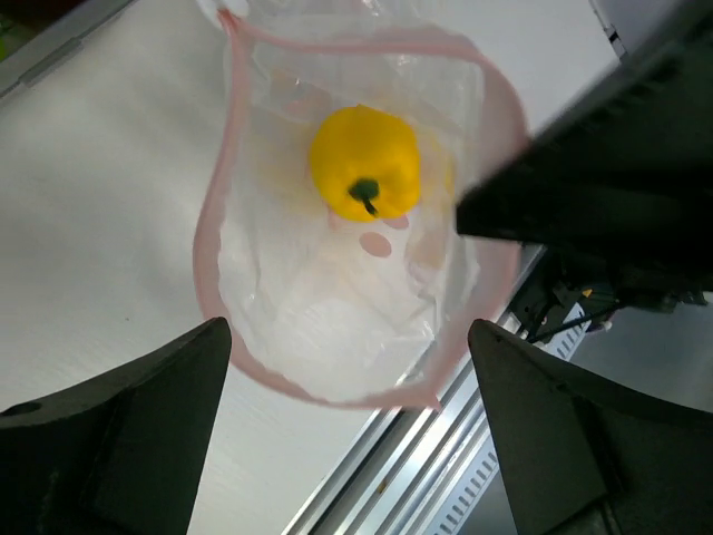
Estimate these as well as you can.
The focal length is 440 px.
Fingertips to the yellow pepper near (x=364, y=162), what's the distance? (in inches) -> It's 7.0 inches.
